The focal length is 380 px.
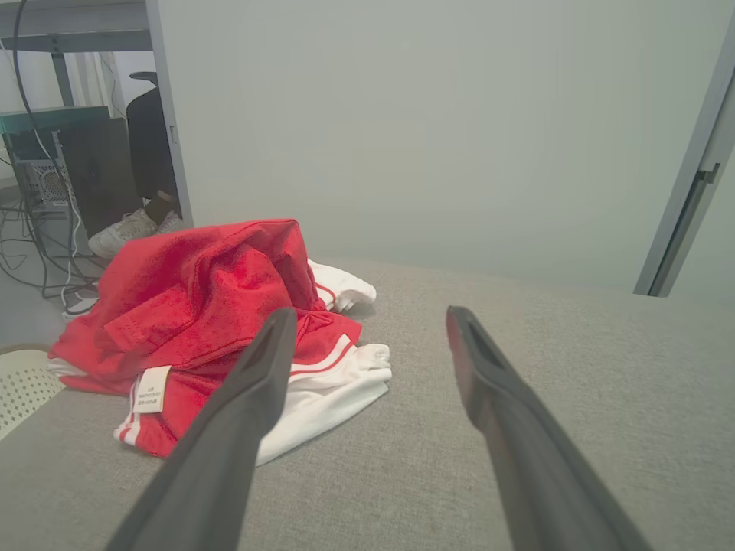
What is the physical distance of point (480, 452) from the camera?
240 mm

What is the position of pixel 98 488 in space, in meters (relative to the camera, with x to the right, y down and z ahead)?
(-0.159, 0.126, 0.223)

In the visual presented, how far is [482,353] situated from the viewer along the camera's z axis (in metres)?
0.088

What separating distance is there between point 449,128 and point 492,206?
0.162 meters

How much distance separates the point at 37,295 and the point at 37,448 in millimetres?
1238

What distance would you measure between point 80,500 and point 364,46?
0.667 meters

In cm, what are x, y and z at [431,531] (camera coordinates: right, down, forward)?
(3.4, 13.7, 20.2)

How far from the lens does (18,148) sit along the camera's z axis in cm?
101.2

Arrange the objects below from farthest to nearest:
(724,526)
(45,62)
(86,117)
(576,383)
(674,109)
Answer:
(45,62), (86,117), (674,109), (576,383), (724,526)

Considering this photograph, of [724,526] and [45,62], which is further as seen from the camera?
[45,62]

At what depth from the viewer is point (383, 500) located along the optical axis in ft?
0.710

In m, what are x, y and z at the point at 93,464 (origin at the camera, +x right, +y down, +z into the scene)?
(-0.173, 0.119, 0.238)

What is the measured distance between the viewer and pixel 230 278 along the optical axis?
0.259 m

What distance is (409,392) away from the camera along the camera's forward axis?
286 millimetres

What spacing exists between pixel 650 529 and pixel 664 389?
0.411 ft

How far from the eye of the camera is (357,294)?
365mm

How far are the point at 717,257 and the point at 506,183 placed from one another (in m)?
0.403

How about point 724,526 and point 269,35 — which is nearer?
point 724,526

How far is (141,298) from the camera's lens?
0.284 m

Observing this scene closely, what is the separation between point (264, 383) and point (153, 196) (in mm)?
1405

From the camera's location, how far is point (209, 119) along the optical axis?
0.729m

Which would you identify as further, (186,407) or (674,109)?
(674,109)

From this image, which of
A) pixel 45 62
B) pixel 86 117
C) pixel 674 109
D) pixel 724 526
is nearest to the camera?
pixel 724 526
